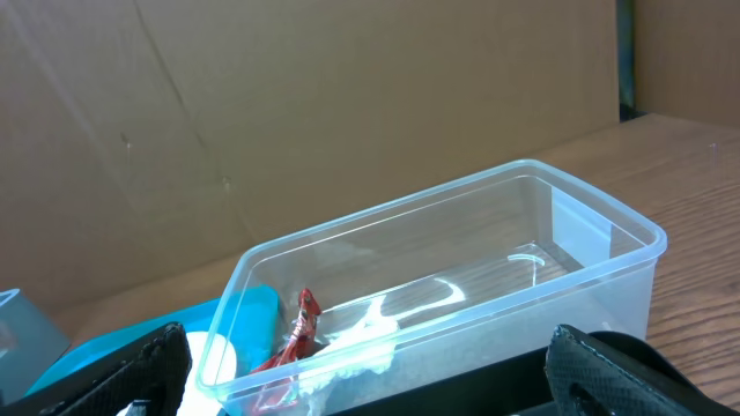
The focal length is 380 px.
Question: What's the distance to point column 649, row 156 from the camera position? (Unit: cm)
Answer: 51.9 centimeters

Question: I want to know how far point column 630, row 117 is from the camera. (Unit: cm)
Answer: 65.7 centimeters

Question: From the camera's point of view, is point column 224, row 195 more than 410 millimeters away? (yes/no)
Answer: Yes

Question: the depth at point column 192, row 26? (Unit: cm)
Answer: 50.5 centimeters

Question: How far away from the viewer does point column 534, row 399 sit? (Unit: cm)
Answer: 25.5 centimeters

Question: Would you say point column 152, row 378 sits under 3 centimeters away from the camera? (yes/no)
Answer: No

